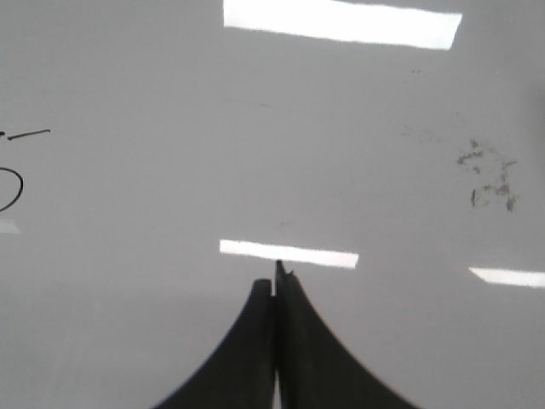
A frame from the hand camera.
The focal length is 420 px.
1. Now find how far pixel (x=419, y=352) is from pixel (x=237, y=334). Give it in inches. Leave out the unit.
11.3
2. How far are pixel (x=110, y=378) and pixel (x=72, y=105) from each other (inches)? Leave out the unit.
8.7
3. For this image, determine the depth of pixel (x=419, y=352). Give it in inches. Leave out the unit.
12.8
